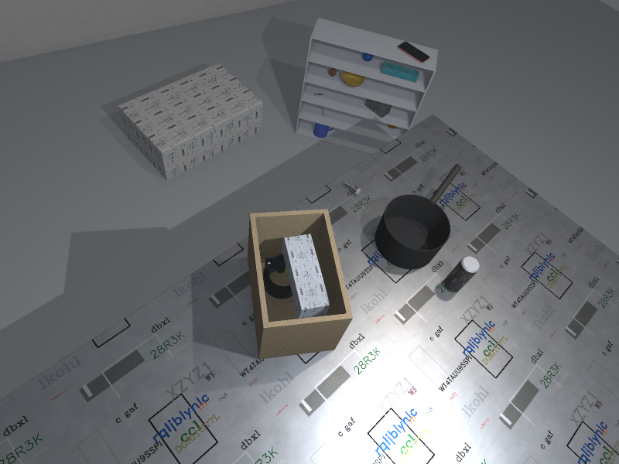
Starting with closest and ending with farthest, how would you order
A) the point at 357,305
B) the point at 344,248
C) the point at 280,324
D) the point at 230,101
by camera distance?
the point at 280,324, the point at 357,305, the point at 344,248, the point at 230,101

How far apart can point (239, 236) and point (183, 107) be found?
778 mm

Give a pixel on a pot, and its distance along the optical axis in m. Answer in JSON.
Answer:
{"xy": [414, 228], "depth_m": 1.438}

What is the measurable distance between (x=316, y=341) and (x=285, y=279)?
235 millimetres

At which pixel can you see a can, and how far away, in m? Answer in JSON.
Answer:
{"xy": [461, 274], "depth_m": 1.248}

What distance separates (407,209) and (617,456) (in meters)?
0.844

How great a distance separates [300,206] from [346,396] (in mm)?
587

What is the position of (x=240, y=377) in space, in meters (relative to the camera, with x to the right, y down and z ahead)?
(-0.171, 0.361, 1.115)

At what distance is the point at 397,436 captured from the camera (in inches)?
42.99

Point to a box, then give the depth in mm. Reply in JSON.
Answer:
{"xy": [305, 276], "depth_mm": 1095}

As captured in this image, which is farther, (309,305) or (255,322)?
(255,322)

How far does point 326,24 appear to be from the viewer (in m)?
2.293

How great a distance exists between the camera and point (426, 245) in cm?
140.8

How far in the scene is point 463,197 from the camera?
1.545m

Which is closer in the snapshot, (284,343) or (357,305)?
(284,343)

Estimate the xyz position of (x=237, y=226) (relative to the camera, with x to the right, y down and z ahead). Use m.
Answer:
(-0.376, -0.026, 2.342)

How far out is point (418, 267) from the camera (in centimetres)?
135.6

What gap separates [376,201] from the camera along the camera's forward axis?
58.33 inches

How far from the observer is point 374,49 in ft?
7.323

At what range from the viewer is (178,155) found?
2.354 m
